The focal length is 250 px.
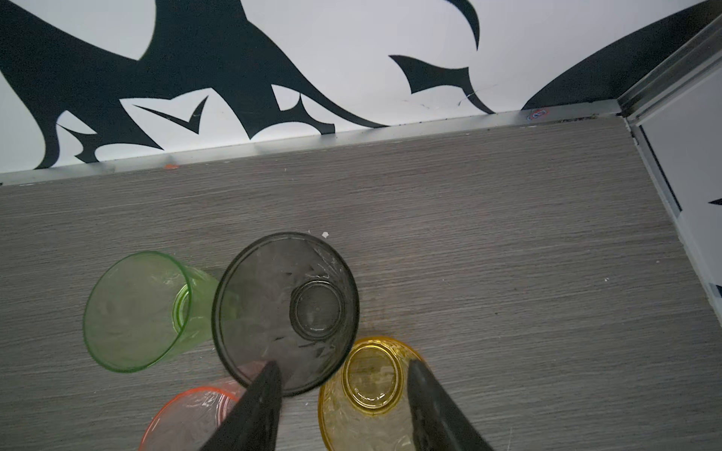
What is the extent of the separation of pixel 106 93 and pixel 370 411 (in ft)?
1.361

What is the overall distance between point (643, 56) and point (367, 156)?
33.8 centimetres

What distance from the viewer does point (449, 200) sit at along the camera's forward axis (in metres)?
0.306

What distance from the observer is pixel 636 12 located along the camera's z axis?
0.818 ft

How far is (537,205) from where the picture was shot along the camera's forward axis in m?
0.300

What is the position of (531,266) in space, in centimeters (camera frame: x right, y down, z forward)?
(20.6, 4.1, 28.0)

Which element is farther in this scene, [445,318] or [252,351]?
[445,318]

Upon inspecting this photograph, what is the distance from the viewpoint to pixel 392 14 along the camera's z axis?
0.754ft

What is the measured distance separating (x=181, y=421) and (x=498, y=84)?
17.55 inches

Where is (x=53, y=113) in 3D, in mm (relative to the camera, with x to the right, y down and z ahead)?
(-332, -122, 285)

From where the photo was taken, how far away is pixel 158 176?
1.090ft

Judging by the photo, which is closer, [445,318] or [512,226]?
[445,318]

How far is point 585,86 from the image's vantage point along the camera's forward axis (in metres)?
0.327

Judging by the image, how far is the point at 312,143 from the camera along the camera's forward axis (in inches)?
13.68

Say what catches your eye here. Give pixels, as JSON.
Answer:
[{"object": "yellow glass", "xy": [371, 374]}]

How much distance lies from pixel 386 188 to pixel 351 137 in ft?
0.299

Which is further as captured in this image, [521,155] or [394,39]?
[521,155]

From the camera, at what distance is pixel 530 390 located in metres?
0.246
